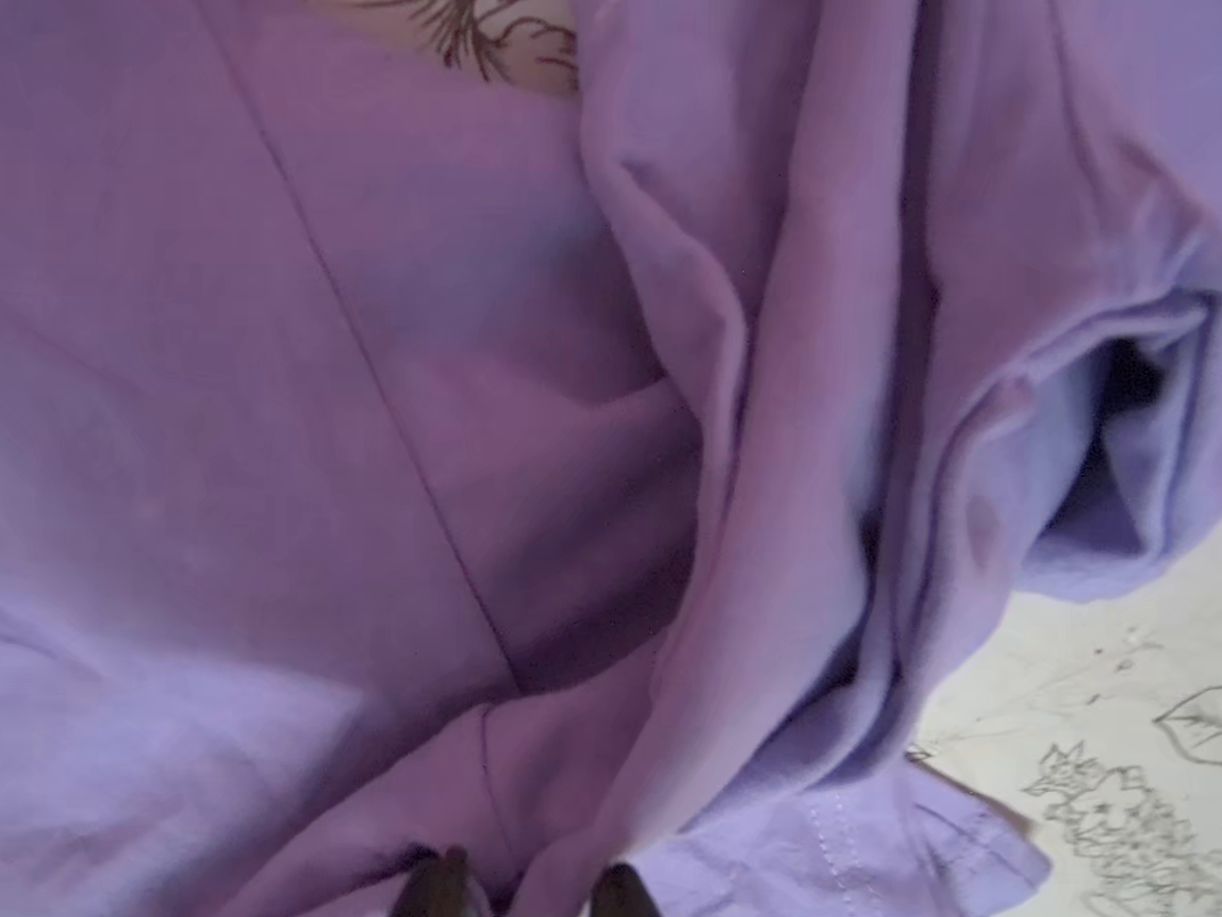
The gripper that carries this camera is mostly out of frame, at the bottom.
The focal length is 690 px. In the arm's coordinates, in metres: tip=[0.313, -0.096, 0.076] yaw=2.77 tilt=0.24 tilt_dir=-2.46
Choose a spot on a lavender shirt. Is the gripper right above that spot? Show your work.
Lavender shirt: pixel (289, 456)
Spot straight below the gripper: (530, 898)
Gap right in the picture ≈ -0.034 m
Gap up in the picture ≈ 0.053 m
Picture right, in the arm's axes = (cos(yaw), sin(yaw)) = (cos(2.77), sin(2.77)) = (-0.932, 0.363)
Picture up, in the arm's axes = (-sin(yaw), cos(yaw)) = (-0.363, -0.932)
Move = gap right * picture right + gap up * picture up = -0.034 * (-0.932, 0.363) + 0.053 * (-0.363, -0.932) = (0.012, -0.062) m
Goal = tip + move = (0.313, -0.096) + (0.012, -0.062) = (0.325, -0.158) m
Length of the move = sqrt(0.012^2 + (-0.062)^2) = 0.063 m
Lined up (within 0.02 m)? 0.063 >= 0.02, so no
